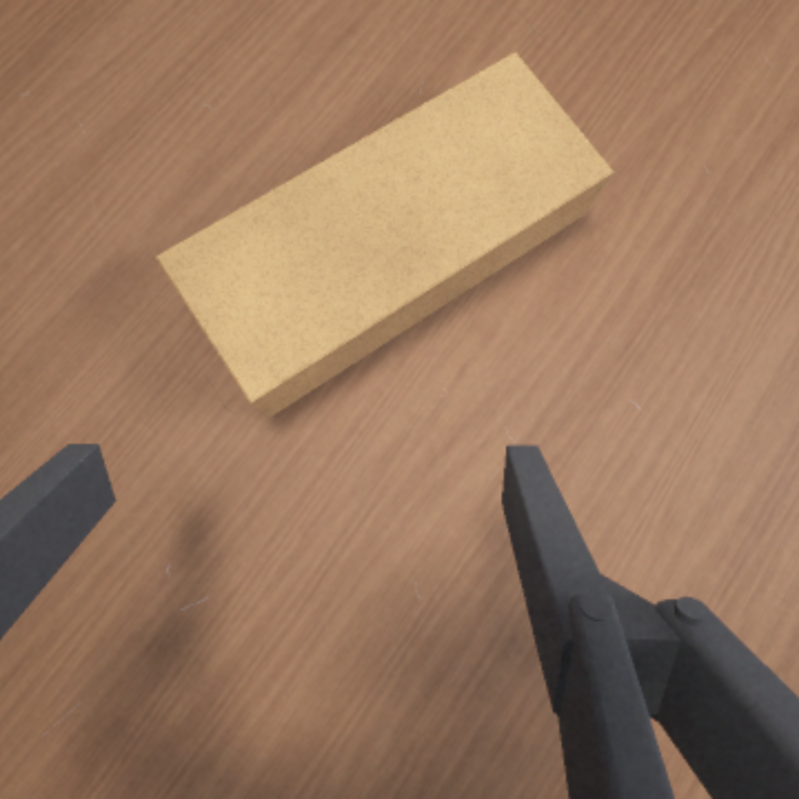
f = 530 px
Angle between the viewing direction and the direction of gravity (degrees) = 11
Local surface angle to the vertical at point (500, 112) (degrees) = 90
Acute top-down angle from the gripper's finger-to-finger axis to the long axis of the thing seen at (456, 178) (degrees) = 35
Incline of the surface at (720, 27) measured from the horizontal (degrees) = 0
